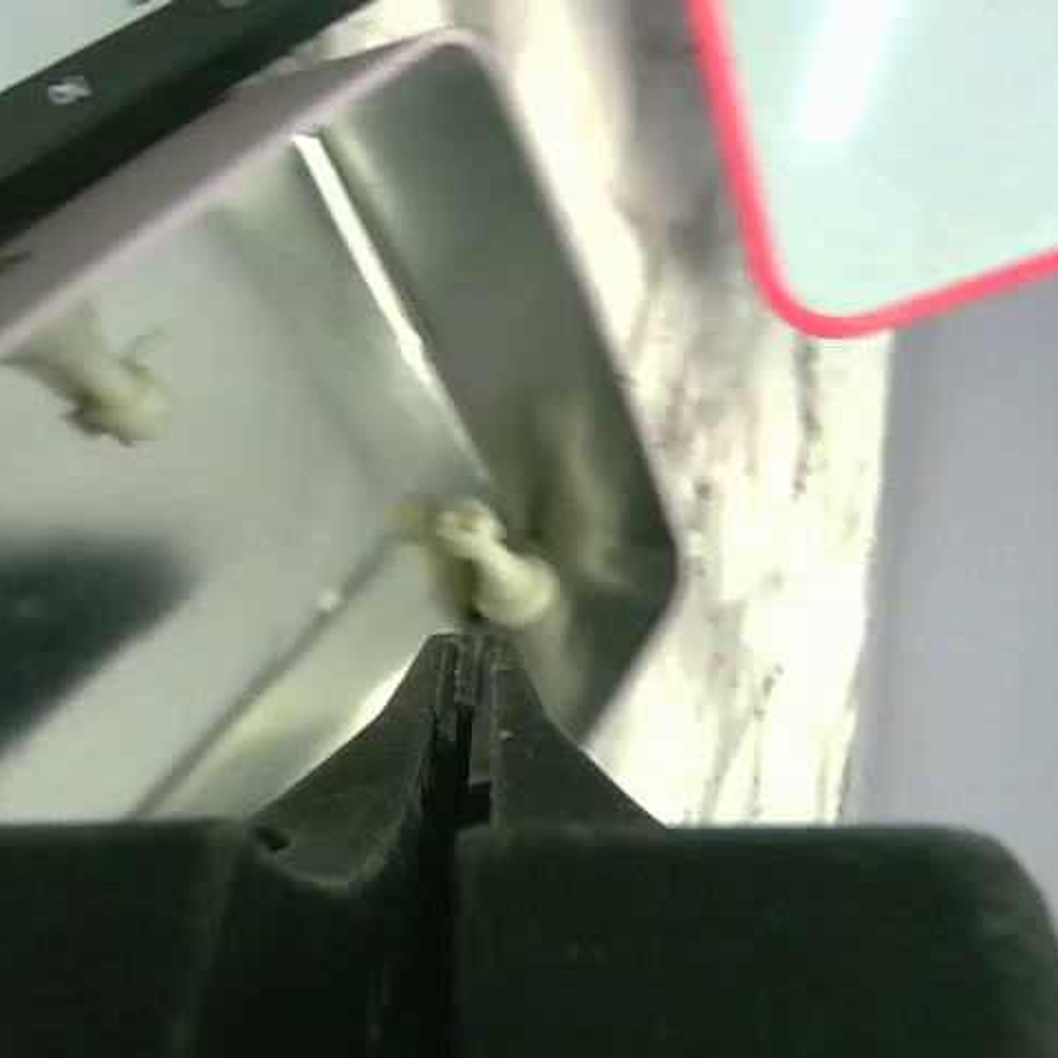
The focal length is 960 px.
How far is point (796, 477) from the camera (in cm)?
33.6
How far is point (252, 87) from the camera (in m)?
0.143
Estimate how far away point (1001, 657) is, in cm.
39.0
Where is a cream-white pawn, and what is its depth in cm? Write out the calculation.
Position in the image: (516, 583)
Endpoints: (440, 516), (540, 616)
Span in pixels = sqrt((540 - 440)^2 + (616 - 516)^2) = 141 px
True span ≈ 3.0 cm
Depth = focal length * true span / span in pixels = 960 * 3.0 / 141 = 20.4 cm
